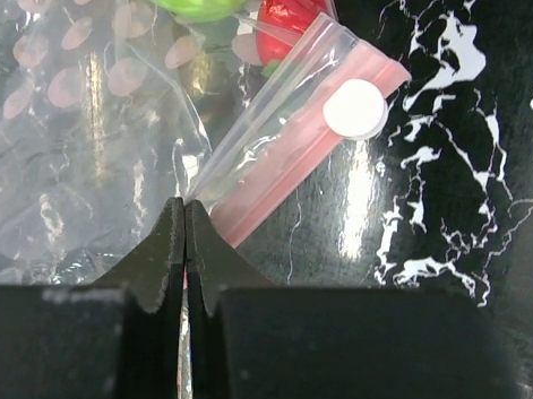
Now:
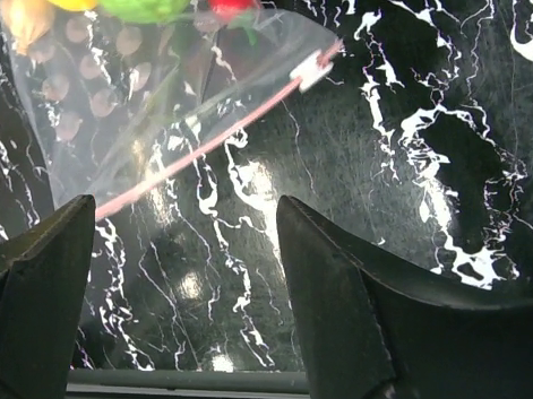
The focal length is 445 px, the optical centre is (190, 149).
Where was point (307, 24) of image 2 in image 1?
hidden
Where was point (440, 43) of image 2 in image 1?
[483, 210]
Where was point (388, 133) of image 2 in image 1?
[388, 265]
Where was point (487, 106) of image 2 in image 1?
[494, 284]
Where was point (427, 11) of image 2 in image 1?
[486, 175]
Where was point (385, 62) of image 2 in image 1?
[419, 201]
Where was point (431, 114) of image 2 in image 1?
[438, 268]
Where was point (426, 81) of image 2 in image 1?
[449, 237]
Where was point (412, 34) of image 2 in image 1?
[460, 188]
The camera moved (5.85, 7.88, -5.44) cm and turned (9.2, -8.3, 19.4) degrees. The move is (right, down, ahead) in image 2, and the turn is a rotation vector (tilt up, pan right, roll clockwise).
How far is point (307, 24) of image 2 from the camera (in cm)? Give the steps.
Same point in image 1: hidden, so can't triangulate
Depth ≈ 31.9 cm
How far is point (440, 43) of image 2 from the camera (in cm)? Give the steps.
Same point in image 1: (483, 210)
Lens distortion: small
Without the rotation = (483, 210) rotated by (-9.2, 8.3, -19.4) degrees = (609, 167)
Parallax in x = 609 − 440 = 169 px
Pixels from centre = 609 − 190 = 419 px
Depth = (focal length × move right − pixels from centre × move ahead) / parallax = (445 × 5.85 − 419 × (-5.44)) / 169 = (2603.25 − (-2279.36)) / 169 = 4882.61 / 169 = 28.9 cm
